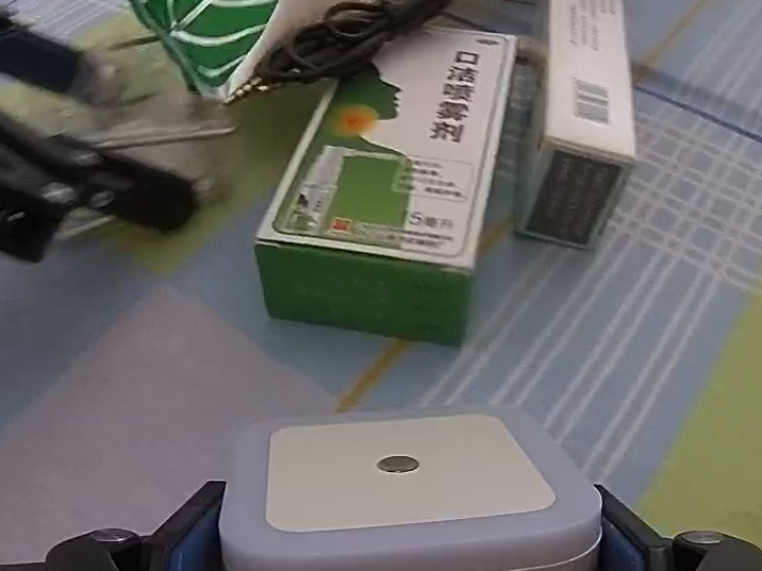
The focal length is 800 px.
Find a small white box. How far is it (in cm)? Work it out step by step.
Pixel: (380, 540)
Edges: (222, 555), (599, 523)
Size in pixels = √((599 − 222)² + (555 − 523)²) = 378 px
Real size ≈ 5.1 cm
Distance from the camera = focal length × real size ÷ size in pixels = 800 × 5.1 ÷ 378 = 10.8 cm
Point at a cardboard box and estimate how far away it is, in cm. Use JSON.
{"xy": [367, 238], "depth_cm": 19.5}
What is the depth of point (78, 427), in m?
0.20
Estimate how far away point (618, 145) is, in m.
0.21
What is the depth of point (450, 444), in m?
0.13
